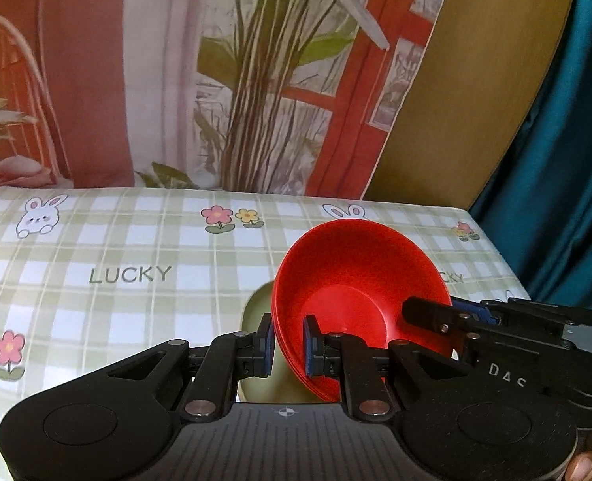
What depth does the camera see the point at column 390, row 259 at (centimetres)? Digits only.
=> 19.6
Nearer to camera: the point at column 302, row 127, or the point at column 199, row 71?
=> point at column 199, row 71
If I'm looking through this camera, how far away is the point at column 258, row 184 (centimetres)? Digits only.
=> 44.5
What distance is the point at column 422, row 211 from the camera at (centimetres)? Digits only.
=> 48.5
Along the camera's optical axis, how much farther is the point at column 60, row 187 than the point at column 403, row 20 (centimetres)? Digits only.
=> 6.4
